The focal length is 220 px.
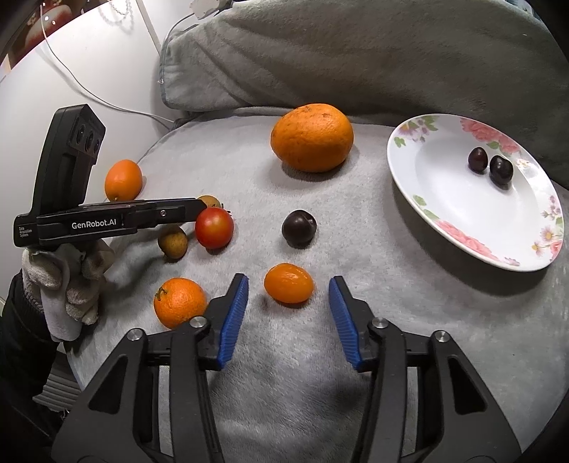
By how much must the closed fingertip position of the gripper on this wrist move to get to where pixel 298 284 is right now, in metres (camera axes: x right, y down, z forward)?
(0.005, -0.004, -0.011)

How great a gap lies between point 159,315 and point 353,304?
11.4cm

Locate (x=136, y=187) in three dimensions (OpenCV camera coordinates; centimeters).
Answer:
(-22.6, -5.6, 27.1)

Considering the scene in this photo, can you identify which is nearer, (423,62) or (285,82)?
(423,62)

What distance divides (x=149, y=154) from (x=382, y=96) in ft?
1.388

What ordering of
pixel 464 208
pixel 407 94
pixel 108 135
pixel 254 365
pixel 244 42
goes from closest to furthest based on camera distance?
pixel 254 365 < pixel 464 208 < pixel 407 94 < pixel 244 42 < pixel 108 135

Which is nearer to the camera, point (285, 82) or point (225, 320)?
point (225, 320)

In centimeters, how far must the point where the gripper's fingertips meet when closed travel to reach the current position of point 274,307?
1.7

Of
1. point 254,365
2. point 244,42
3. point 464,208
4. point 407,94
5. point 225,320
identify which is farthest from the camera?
point 244,42

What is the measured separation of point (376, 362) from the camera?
62 millimetres

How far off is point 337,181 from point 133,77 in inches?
17.83

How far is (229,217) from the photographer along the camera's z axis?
0.170 metres

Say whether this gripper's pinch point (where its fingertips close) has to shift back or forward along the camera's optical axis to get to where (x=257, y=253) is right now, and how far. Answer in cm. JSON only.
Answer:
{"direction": "forward", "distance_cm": 3.0}

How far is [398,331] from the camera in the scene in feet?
0.227

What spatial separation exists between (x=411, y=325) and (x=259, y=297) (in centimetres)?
9.6

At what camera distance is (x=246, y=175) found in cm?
22.3

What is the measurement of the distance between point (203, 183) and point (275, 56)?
185 mm

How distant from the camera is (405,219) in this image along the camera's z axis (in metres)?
0.143

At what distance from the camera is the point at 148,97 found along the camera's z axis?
0.337 metres

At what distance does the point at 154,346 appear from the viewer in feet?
0.202

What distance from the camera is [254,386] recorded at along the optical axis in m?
0.097

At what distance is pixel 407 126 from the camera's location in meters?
0.165

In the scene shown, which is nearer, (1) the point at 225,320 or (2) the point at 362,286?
(1) the point at 225,320

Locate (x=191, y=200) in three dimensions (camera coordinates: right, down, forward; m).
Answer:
(-0.078, -0.020, 0.169)

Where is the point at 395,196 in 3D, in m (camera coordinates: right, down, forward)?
(0.087, -0.022, 0.158)

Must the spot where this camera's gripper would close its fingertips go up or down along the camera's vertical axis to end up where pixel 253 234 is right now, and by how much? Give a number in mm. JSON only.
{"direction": "up", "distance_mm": 29}

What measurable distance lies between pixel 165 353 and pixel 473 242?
0.530 feet
